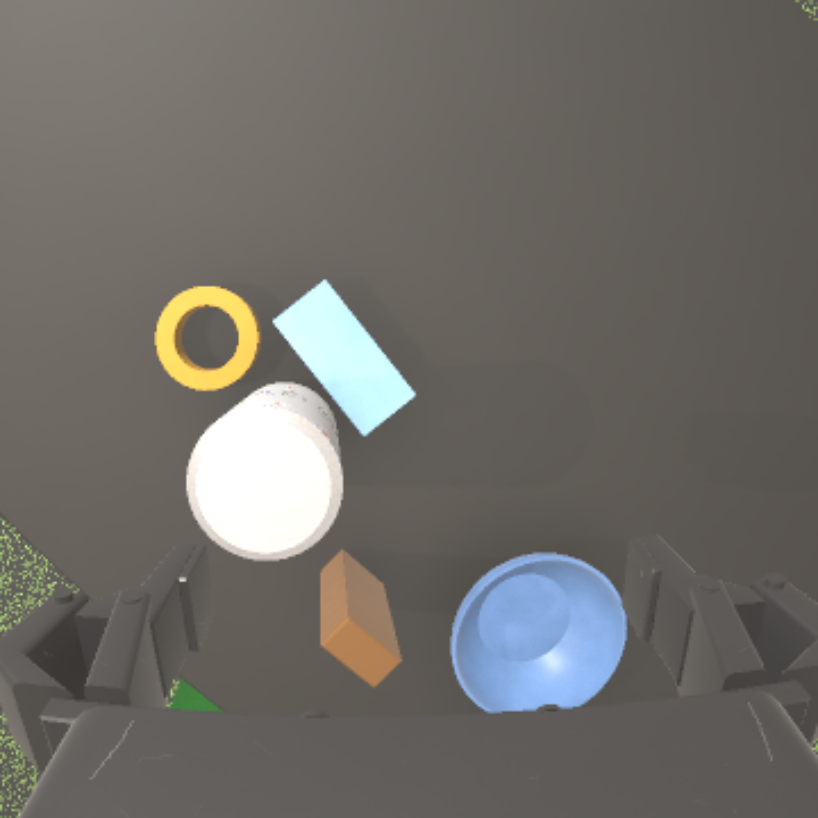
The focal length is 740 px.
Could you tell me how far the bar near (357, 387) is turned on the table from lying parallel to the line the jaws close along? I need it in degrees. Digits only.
53
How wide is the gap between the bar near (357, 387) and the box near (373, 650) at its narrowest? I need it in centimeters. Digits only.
6.3
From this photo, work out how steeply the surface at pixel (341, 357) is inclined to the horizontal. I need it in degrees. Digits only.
0
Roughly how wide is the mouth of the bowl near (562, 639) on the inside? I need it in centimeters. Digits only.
8.9
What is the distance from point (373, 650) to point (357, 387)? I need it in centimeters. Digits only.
12.6
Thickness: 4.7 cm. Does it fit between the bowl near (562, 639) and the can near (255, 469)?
Yes.
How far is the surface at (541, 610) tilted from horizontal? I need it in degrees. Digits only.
0
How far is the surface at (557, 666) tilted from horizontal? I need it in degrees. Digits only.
48
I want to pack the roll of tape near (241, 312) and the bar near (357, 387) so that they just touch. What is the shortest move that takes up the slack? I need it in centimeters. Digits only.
0.8
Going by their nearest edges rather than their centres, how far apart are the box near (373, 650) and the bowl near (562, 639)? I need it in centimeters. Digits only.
3.4
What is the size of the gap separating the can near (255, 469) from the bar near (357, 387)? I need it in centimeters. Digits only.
0.5
